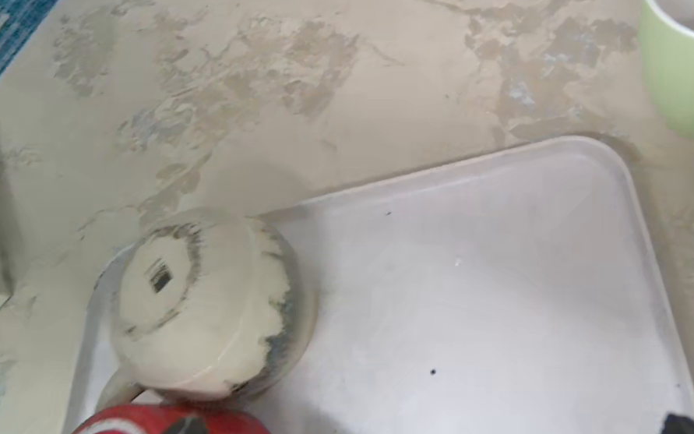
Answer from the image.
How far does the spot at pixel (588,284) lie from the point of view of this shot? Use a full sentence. The range from the camera to the spot at pixel (588,284) is 27.8 centimeters.
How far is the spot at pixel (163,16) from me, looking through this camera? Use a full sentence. Looking through the camera, the spot at pixel (163,16) is about 54.9 centimeters away.
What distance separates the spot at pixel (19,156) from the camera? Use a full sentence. Seen from the camera, the spot at pixel (19,156) lies at a depth of 55.6 centimeters.
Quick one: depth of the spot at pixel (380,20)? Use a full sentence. Seen from the camera, the spot at pixel (380,20) lies at a depth of 42.0 centimeters.
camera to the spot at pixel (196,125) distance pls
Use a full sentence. The image puts the spot at pixel (196,125) at a depth of 46.7 centimeters.
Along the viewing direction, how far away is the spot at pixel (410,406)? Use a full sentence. The camera depth at the spot at pixel (410,406) is 30.2 centimeters.
